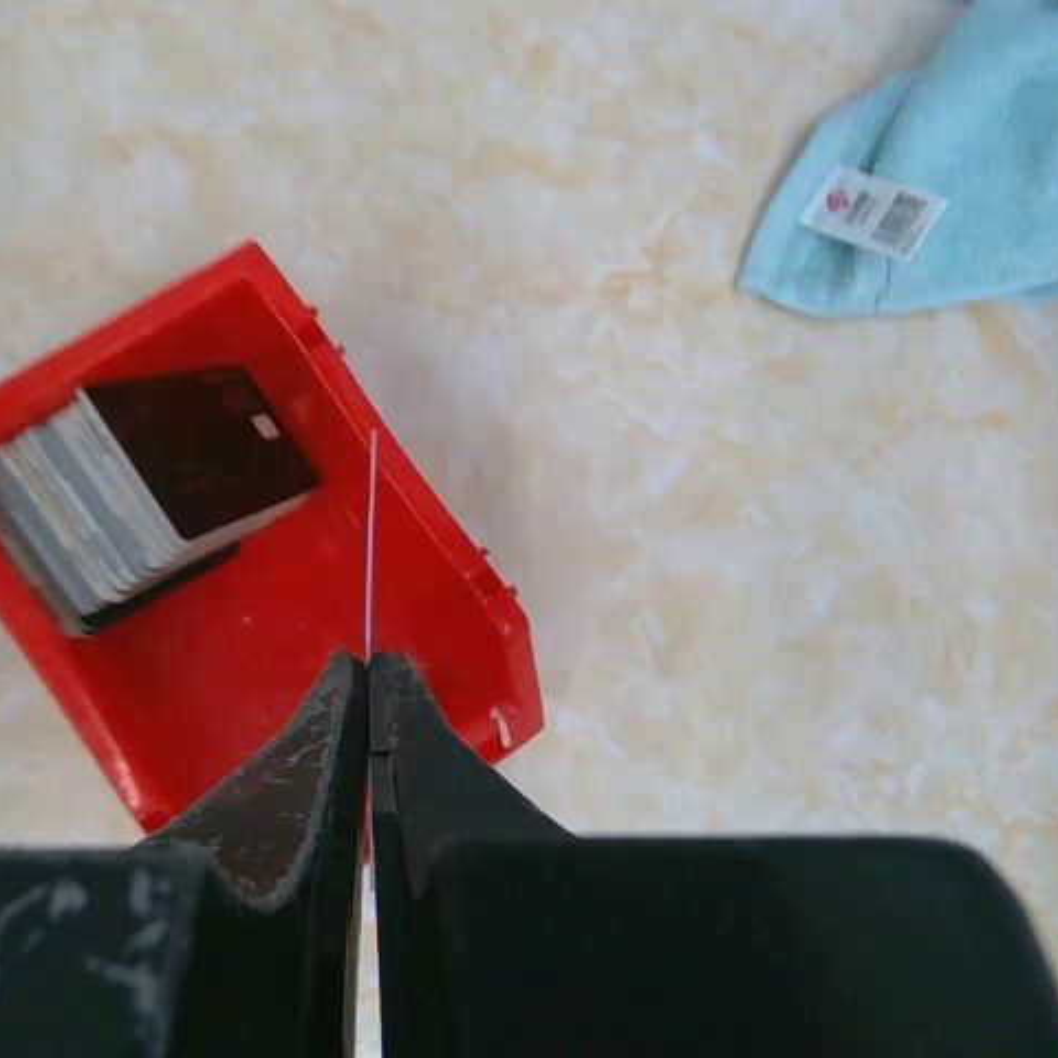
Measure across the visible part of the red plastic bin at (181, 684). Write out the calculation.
True size ≈ 11.6 cm
Opposite edges: (55, 697), (406, 457)
Size in pixels = √((406 − 55)² + (697 − 457)²) = 425 px
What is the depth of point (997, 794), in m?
0.397
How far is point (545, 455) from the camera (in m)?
0.375
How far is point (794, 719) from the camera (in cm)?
38.2
